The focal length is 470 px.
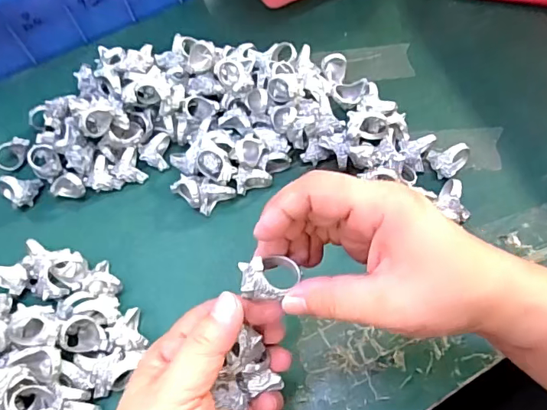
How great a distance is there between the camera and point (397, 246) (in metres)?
0.207

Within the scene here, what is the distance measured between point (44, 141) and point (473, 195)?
0.361m

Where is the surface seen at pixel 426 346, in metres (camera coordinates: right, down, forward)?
(0.106, 0.098, 0.318)

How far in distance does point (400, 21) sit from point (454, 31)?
0.054m

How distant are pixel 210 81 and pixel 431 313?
297 mm

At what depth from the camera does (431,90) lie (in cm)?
42.5

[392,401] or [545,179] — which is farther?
[545,179]

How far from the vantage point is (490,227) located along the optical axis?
1.157 feet

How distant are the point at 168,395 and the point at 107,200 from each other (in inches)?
9.43

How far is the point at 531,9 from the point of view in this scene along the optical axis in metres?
0.453

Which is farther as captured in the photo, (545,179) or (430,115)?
(430,115)

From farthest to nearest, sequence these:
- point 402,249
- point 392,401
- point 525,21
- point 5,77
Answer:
point 5,77 > point 525,21 > point 392,401 > point 402,249

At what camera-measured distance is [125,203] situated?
0.407 metres

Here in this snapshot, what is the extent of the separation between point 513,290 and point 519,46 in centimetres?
32.7

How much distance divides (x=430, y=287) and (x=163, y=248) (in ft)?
0.781

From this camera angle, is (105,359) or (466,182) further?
(466,182)

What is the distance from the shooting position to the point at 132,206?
40.4 cm

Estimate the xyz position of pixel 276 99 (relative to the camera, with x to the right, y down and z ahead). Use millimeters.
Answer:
(3, -89, 398)

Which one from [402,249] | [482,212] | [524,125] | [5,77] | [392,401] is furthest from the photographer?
[5,77]

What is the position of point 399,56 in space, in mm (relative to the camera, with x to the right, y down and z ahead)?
(122, -143, 446)

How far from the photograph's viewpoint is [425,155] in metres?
0.388

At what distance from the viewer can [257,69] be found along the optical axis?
43.7 centimetres

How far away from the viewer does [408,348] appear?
31.9 cm
